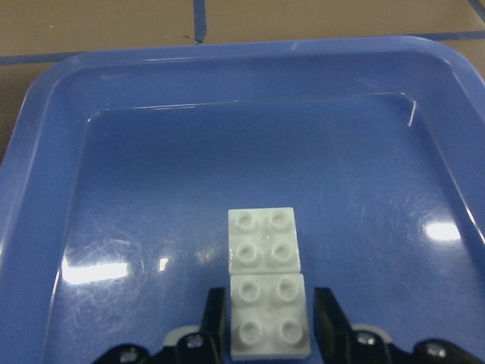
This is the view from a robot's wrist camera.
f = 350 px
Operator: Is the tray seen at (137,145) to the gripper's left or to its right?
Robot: Left.
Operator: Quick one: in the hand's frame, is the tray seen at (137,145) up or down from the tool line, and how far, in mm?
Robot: Up: 76 mm.
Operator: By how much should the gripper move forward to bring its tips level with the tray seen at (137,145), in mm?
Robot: 65 mm.
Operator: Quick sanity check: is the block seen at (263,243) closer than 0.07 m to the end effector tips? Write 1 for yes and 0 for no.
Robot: 1
